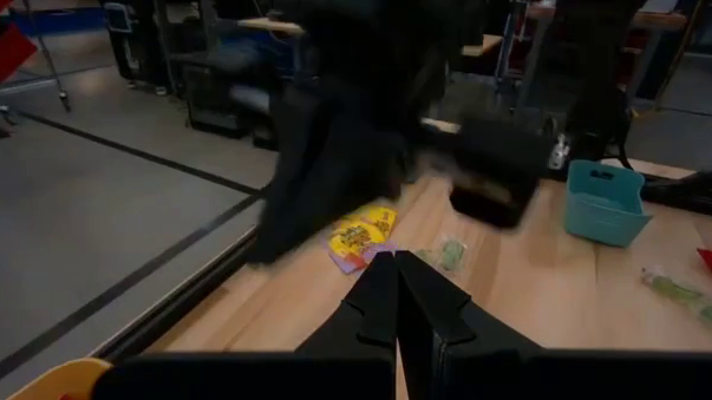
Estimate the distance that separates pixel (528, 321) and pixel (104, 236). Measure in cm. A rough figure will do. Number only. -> 198
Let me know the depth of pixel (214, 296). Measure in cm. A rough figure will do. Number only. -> 42
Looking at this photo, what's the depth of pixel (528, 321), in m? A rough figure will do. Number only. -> 0.40
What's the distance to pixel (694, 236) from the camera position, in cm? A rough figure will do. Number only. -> 55
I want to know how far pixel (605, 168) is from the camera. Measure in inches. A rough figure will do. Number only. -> 24
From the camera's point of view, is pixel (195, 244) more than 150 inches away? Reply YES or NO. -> NO
